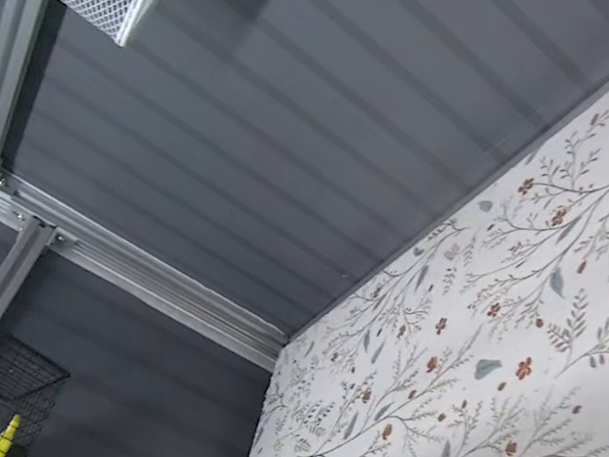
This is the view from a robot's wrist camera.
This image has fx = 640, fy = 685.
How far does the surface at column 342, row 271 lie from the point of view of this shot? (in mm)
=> 880 millimetres.
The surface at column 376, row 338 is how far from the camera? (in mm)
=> 702 millimetres.
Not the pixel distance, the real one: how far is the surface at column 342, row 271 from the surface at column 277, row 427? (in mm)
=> 217 millimetres.
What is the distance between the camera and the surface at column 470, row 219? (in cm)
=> 65.4 centimetres.
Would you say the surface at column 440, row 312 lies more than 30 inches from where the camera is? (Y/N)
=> N.
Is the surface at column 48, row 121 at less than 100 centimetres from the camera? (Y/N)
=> Y.
